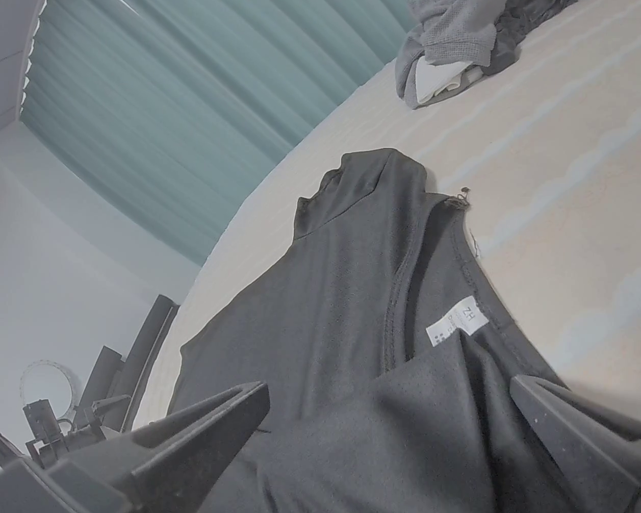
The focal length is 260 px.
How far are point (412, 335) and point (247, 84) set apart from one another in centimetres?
179.2

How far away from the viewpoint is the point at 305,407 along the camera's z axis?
169 millimetres

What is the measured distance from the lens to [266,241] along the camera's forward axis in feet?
1.78

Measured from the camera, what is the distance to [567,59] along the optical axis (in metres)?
0.14

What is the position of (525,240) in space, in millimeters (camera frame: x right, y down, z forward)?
(108, -8, 113)

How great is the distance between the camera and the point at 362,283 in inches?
7.74

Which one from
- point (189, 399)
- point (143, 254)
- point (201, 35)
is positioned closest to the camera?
point (189, 399)

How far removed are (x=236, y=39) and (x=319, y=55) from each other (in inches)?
20.31

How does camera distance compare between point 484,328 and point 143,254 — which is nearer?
point 484,328

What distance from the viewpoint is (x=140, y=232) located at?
234.6cm

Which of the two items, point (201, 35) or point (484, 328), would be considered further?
point (201, 35)

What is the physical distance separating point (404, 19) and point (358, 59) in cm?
33.3

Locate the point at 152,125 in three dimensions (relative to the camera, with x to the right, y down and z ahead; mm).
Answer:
(-1290, -934, 1735)

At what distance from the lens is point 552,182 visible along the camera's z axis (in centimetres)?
11.3

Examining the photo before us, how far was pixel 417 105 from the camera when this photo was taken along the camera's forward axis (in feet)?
1.09

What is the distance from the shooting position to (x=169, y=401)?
51.8 centimetres

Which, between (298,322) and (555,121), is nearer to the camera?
(555,121)

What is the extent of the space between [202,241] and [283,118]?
4.669ft

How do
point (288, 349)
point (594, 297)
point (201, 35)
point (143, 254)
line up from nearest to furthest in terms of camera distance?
1. point (594, 297)
2. point (288, 349)
3. point (201, 35)
4. point (143, 254)

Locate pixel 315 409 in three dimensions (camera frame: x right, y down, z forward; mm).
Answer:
(-6, 99, 160)

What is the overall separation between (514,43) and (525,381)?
38.2 centimetres

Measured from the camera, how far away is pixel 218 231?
233.2cm
